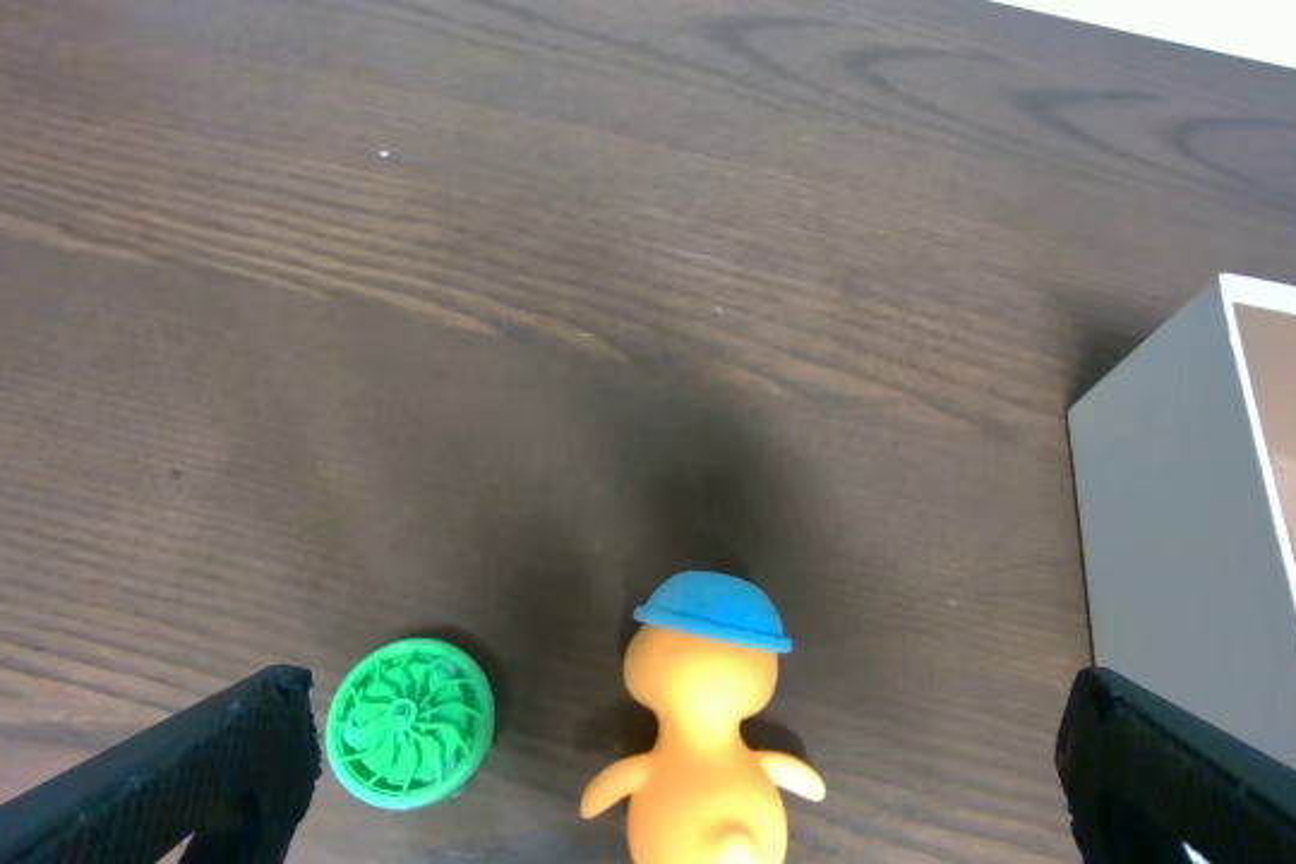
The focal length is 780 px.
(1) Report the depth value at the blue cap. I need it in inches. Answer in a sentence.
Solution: From the look of it, the blue cap is 10.0 inches from the camera.
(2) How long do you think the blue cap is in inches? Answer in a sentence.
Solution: The longest side of the blue cap is approximately 1.7 inches.
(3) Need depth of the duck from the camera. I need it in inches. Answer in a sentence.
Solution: The distance between the lens and the duck is 9.1 inches.
